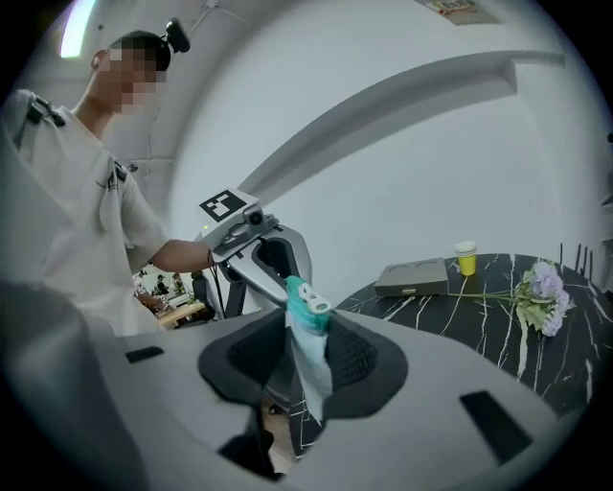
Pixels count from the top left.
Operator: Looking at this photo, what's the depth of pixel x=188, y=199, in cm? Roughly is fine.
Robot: 150
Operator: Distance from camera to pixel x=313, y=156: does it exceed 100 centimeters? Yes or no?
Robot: no
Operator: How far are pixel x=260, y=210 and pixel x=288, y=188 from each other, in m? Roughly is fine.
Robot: 0.73
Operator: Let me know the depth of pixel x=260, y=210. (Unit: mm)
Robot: 181
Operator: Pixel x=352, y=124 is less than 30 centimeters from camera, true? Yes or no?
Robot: no
